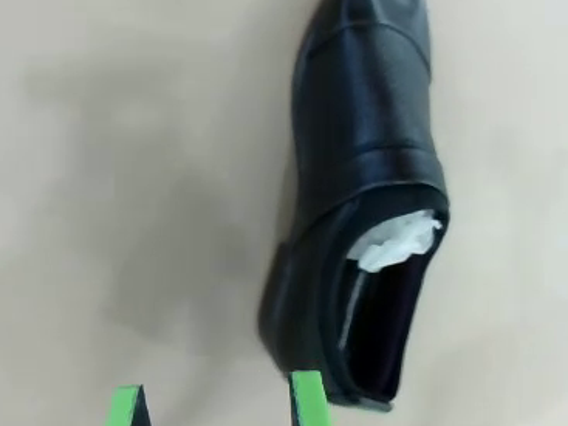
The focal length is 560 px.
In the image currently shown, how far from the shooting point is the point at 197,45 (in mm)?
311

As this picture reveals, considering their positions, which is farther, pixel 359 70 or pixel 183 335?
pixel 183 335

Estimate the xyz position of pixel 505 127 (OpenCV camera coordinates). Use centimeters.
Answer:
(17.3, -6.8, 41.4)

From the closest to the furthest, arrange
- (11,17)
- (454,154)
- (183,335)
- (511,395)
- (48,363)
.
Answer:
(11,17) < (48,363) < (183,335) < (454,154) < (511,395)

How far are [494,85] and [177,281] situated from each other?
0.275 meters

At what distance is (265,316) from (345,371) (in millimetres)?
88

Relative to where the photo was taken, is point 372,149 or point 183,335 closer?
point 372,149

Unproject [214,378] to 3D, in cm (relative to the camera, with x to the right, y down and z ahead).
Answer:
(-4.4, 10.6, 34.8)

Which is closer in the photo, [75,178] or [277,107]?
[75,178]

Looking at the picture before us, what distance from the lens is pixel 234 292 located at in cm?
34.4

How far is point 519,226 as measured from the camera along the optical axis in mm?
436

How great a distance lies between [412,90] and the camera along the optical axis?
307mm

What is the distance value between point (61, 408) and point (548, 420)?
18.38 inches

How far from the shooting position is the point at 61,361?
306mm

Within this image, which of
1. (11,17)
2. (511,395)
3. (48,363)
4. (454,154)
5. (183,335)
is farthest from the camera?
(511,395)

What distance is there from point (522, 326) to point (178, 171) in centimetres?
33.0

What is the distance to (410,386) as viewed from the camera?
417 millimetres

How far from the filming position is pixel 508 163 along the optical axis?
1.378 feet

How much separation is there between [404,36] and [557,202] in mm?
234

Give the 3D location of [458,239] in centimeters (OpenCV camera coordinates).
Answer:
(13.2, 1.8, 41.1)

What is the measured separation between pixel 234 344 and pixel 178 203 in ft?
0.324

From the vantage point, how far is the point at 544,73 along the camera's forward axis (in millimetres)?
424

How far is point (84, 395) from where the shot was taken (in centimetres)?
31.5
